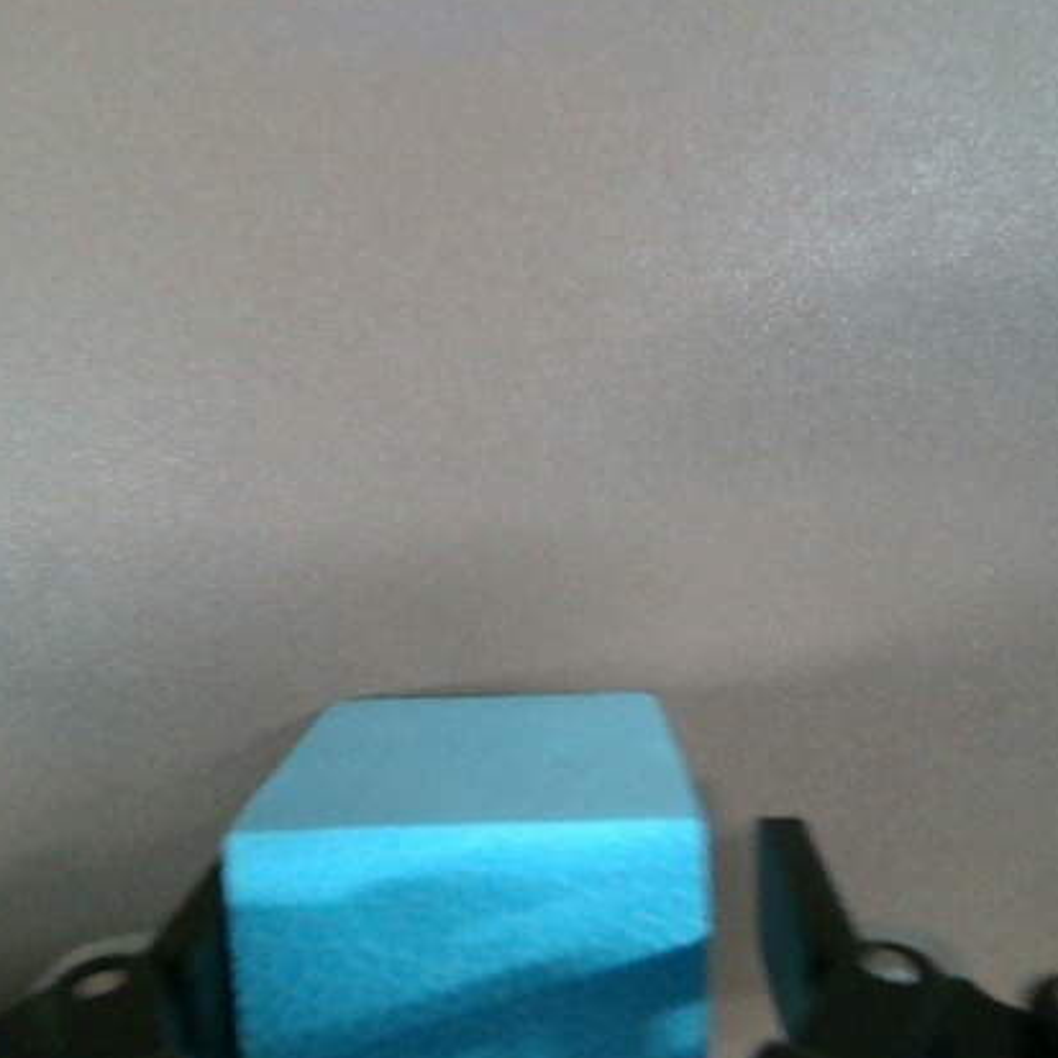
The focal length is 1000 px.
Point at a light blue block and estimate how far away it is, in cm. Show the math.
Location: (467, 879)
Opposite edges: (226, 895), (708, 895)
Apparent size = 708 - 226 = 482 px
Actual size ≈ 5.9 cm
Distance = focal length × actual size / apparent size = 1000 × 5.9 / 482 = 12.2 cm
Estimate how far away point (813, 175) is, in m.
0.178
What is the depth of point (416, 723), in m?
0.167
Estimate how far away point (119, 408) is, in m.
0.177
